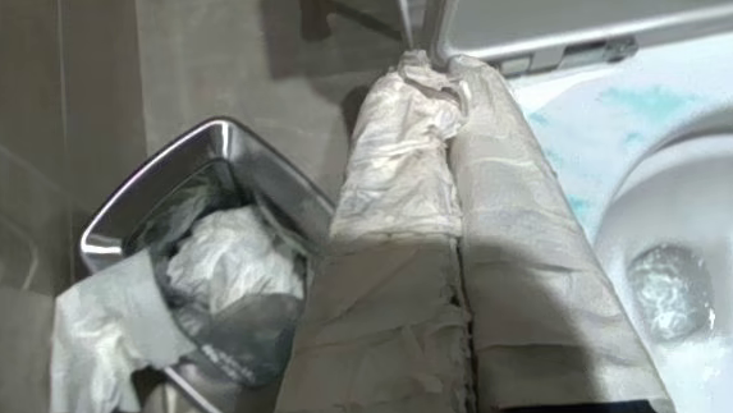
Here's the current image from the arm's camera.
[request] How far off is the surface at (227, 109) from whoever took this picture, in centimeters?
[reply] approximately 95.8 cm
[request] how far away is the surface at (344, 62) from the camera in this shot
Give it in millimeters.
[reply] approximately 964 mm
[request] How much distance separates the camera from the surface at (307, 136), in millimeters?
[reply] approximately 945 mm
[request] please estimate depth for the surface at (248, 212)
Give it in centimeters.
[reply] approximately 76.3 cm
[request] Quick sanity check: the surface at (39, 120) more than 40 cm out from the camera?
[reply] yes
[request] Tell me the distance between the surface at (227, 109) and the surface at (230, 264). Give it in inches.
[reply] approximately 10.2 in
